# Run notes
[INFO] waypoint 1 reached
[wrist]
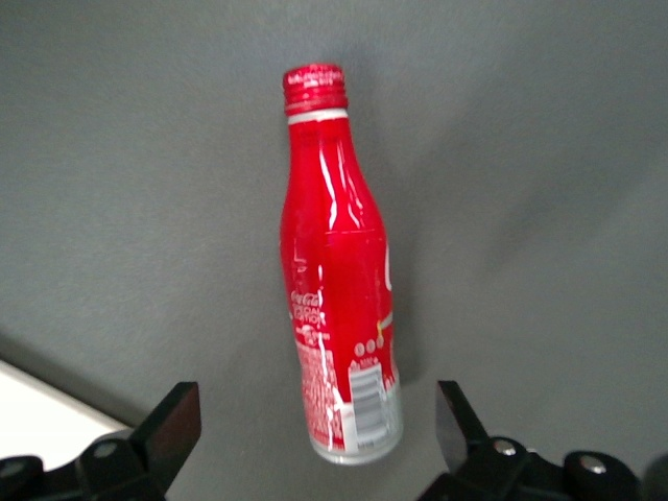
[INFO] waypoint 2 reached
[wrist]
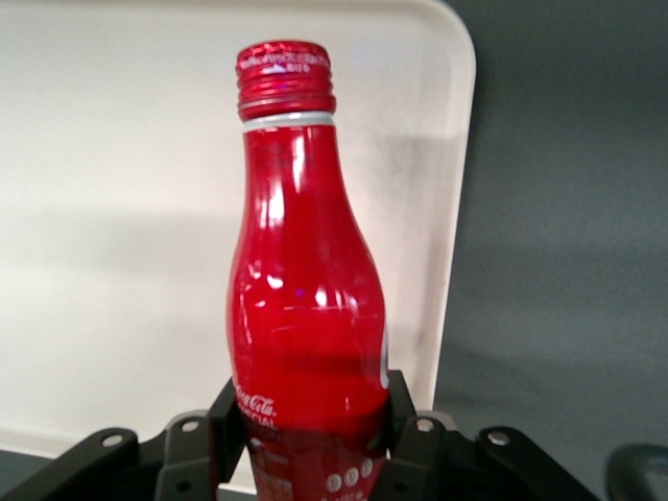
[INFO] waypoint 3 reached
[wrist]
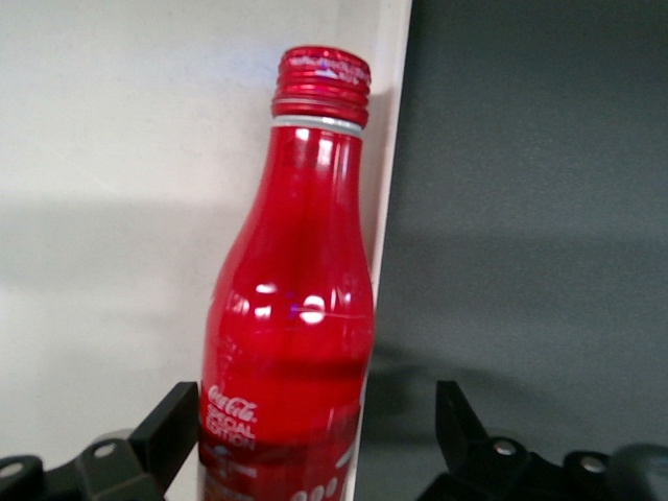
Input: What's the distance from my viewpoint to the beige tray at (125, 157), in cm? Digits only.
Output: 16
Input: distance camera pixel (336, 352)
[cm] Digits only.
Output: 11
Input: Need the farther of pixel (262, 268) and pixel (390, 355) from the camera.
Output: pixel (390, 355)
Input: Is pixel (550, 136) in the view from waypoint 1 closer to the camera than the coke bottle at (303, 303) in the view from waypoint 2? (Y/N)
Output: N
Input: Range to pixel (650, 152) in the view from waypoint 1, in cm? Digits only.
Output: 21
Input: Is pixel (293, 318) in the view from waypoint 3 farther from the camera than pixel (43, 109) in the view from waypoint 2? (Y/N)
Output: N
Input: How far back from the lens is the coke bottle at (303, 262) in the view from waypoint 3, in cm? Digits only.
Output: 11
